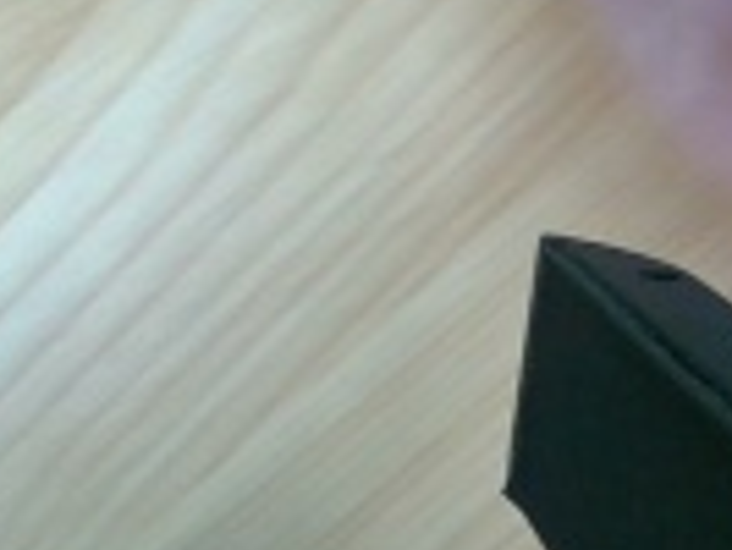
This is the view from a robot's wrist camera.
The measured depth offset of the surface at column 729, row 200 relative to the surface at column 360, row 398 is 1.0 in.
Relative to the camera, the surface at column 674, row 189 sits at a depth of 6.9 in.
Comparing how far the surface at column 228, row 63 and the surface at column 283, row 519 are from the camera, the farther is the surface at column 228, row 63.
